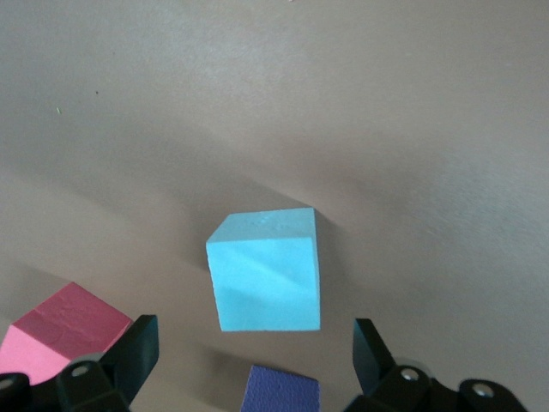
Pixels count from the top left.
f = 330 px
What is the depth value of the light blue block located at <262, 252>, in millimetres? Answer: 186
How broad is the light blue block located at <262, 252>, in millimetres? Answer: 61
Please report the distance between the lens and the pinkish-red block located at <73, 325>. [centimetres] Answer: 24.5
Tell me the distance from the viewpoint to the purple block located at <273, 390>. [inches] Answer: 10.1
